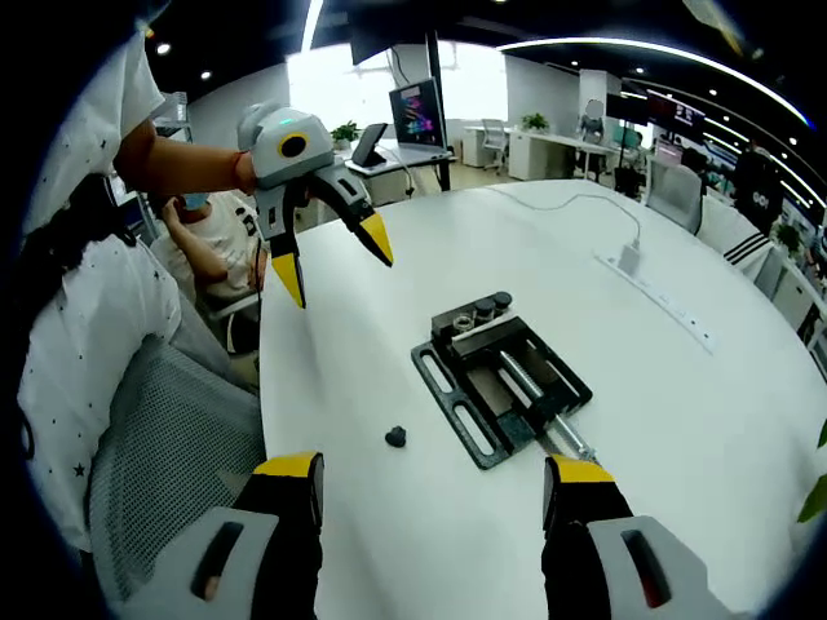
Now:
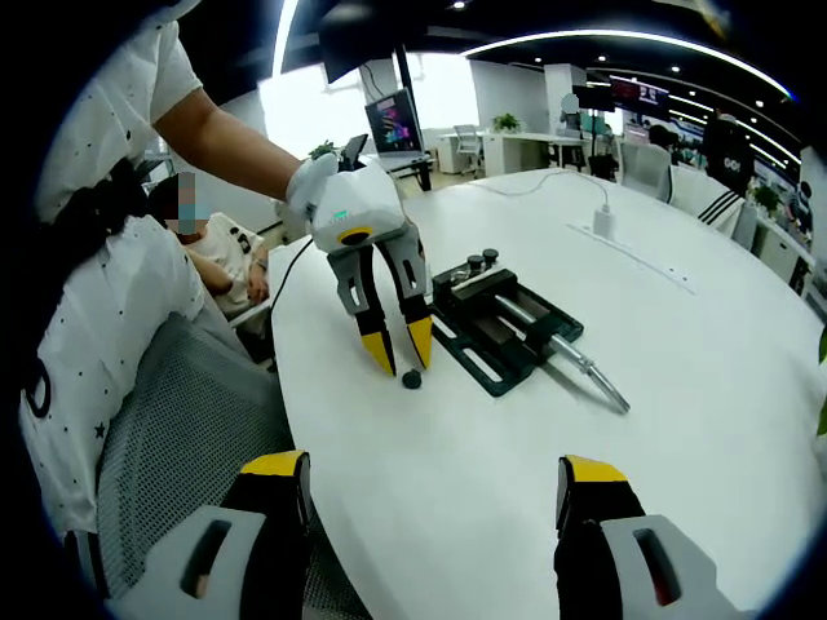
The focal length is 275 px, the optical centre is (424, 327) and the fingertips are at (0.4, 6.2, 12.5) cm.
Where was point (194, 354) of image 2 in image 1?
[170, 380]
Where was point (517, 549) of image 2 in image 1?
out of view
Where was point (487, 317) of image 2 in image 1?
[488, 370]
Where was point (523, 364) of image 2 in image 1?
[519, 440]
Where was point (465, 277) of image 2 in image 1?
[470, 325]
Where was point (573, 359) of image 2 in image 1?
[573, 446]
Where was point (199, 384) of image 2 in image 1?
[175, 413]
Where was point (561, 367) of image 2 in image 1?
[560, 446]
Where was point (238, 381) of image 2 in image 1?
[218, 405]
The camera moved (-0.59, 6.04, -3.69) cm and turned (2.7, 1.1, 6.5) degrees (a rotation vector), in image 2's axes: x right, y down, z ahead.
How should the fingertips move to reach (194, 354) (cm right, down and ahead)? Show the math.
Same point in image 1: (170, 380)
Lens distortion: too large to triangulate
Depth by eye: about 20.6 cm
Right of the camera: about -23.5 cm
Down from the camera: about 2.7 cm
From the fingertips = (right, down, depth) - fingertips = (-23.5, 2.7, 20.6) - (0.4, 6.2, 12.5) = (-23.9, -3.5, 8.1) cm
Between the fingers? no
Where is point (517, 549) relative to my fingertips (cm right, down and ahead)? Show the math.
Same point in image 1: out of view, so can't triangulate
Depth by eye: about 13.7 cm
Right of the camera: about 6.5 cm
Down from the camera: about 15.5 cm
From the fingertips = (right, down, depth) - fingertips = (6.5, 15.5, 13.7) - (0.4, 6.2, 12.5) = (6.1, 9.3, 1.2) cm
Between the fingers? no
